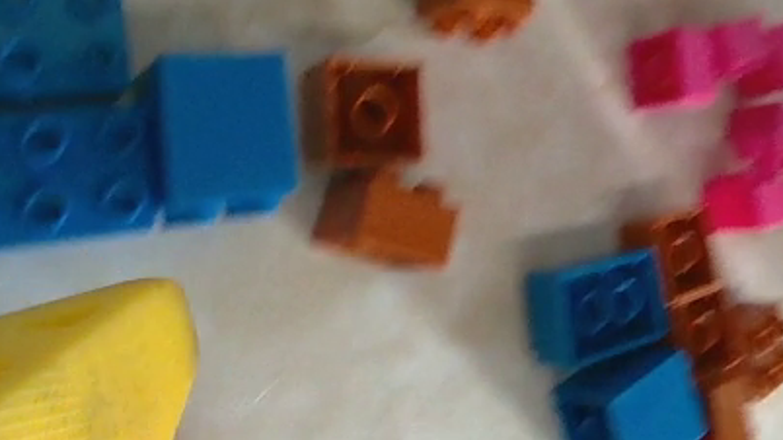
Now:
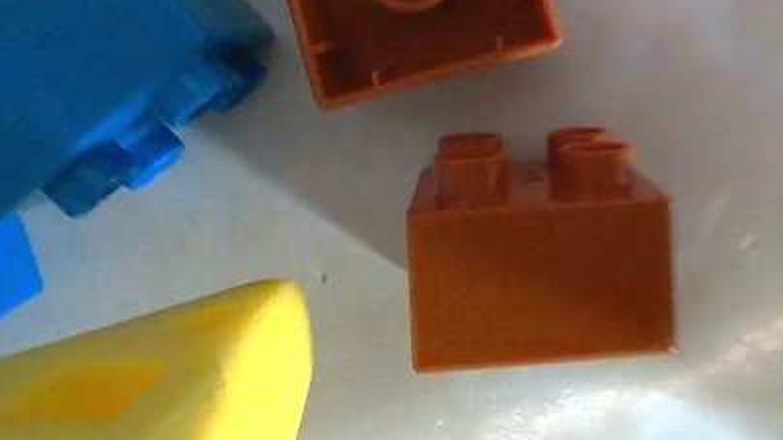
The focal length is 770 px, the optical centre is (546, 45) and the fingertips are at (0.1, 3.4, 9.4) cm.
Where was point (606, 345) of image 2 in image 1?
[421, 259]
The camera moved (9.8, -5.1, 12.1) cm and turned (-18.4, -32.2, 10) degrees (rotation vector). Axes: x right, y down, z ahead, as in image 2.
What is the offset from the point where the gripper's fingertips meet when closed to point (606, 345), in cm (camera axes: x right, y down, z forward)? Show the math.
In image 1: (421, 259)
Lens distortion: small
With the camera's turn undone = (421, 259) rotated by (18.4, 32.2, -10) degrees = (890, -13)
Disparity in y = -13 - 345 = -358 px
Pixels from centre = -13 - 45 = -58 px
Depth = (focal length * move down - pixels from centre * move ahead) / disparity = (770 * (-5.1) - (-58) * 12.1) / (-358) = (-3927 - (-701.8)) / (-358) = -3225.2 / (-358) = 9.0 cm
Right of the camera = (x - centre x) * depth / focal length = (606 - 546) * 9.0 / 770 = 0.7 cm
Down from the camera = (y - centre y) * depth / focal length = (345 - 45) * 9.0 / 770 = 3.5 cm
From the fingertips = (right, down, depth) - fingertips = (0.7, 3.5, 9.0) - (0.1, 3.4, 9.4) = (0.6, 0.1, -0.4) cm
Between the fingers? yes
